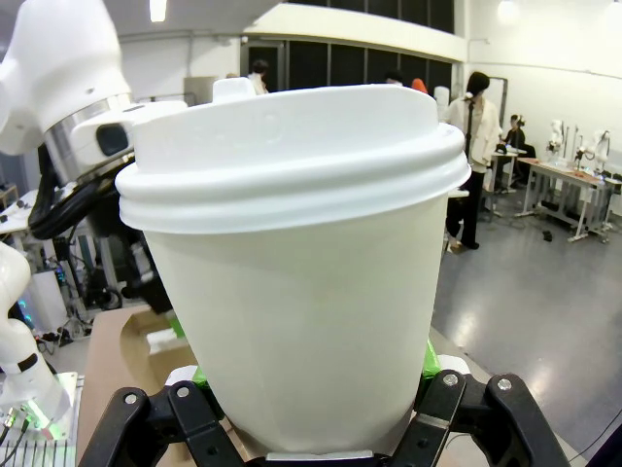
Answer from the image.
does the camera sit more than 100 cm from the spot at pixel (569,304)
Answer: Yep
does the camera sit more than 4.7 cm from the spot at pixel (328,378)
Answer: Yep
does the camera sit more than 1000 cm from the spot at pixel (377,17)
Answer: Nope
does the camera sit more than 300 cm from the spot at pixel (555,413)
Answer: Nope
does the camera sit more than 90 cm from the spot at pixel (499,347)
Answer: Yep
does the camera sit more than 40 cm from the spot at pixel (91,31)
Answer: Nope
